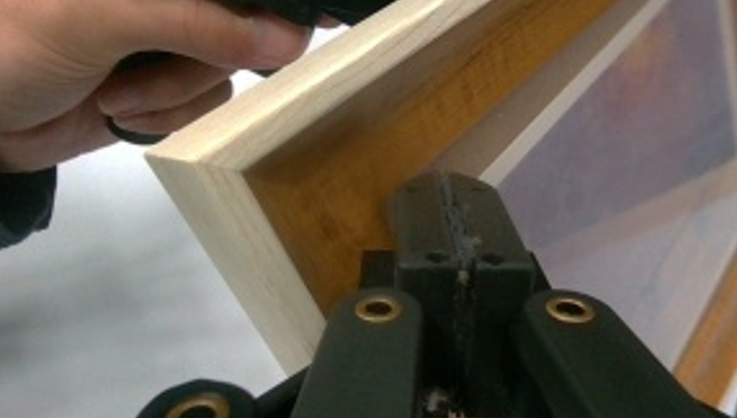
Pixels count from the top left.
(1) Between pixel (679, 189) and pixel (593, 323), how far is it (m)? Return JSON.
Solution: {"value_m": 0.193}
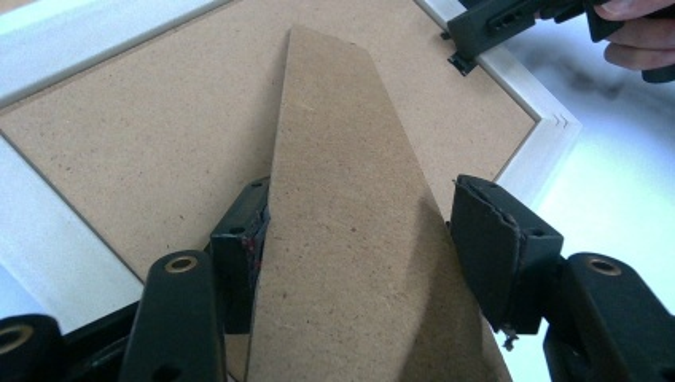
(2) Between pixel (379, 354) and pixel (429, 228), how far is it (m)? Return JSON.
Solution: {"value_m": 0.039}
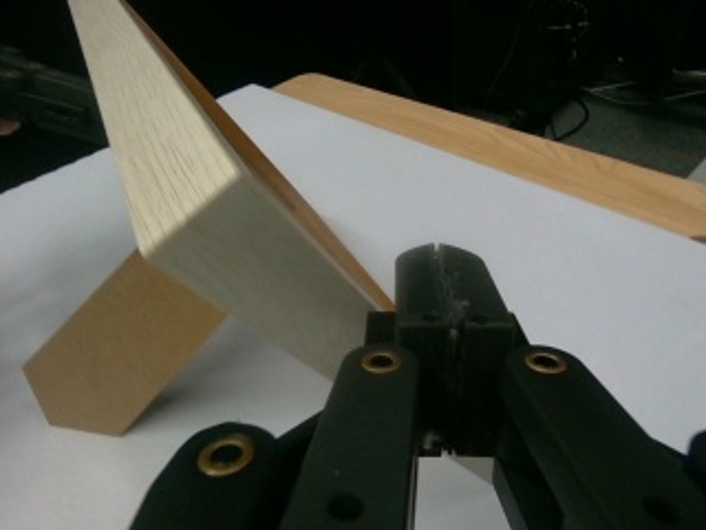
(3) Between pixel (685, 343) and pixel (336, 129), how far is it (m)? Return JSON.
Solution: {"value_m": 0.370}
